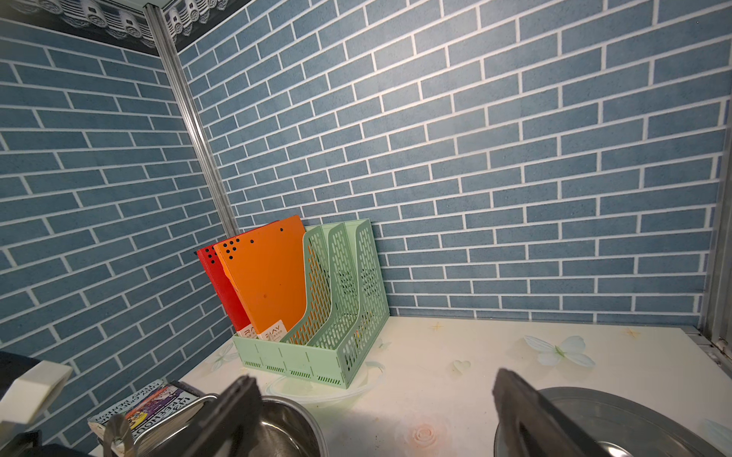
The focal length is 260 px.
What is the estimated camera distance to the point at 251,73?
0.711m

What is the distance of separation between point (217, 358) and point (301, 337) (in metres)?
0.299

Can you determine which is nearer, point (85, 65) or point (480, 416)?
point (480, 416)

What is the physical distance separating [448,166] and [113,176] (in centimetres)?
84.2

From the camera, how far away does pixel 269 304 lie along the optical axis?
0.653 metres

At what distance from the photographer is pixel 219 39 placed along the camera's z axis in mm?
718

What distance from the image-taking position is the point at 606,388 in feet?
1.394

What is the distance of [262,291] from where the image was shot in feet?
2.126

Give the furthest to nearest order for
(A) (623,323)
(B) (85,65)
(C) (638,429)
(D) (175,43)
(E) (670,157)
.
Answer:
(D) (175,43), (B) (85,65), (A) (623,323), (E) (670,157), (C) (638,429)

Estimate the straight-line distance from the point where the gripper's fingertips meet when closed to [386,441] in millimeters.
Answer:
417

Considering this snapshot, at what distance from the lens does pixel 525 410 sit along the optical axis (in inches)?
2.95

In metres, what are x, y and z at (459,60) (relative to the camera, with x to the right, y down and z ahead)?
(0.177, -0.324, 0.508)

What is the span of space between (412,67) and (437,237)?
0.359 metres

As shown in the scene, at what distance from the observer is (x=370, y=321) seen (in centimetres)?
65.9

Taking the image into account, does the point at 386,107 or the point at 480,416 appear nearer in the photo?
the point at 480,416

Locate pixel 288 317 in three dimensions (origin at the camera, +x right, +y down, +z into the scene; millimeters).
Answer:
(-214, 199, 681)

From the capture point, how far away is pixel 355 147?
657mm

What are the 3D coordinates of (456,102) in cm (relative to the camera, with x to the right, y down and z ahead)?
(18.1, -25.9, 53.3)

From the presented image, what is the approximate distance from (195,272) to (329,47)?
2.376 feet

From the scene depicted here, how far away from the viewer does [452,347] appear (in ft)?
1.928

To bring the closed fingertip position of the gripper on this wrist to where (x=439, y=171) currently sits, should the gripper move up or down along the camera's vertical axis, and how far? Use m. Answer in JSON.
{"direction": "up", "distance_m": 0.191}

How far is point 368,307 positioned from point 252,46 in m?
0.710

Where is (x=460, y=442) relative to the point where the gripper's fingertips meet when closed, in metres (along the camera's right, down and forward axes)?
(0.139, 0.245, 0.300)

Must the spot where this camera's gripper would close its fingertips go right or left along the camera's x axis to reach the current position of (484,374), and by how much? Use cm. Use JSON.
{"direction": "right", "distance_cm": 22.3}

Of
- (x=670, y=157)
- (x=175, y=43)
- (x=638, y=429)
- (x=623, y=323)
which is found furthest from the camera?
(x=175, y=43)

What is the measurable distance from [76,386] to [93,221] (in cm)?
35.1

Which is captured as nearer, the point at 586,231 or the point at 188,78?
the point at 586,231
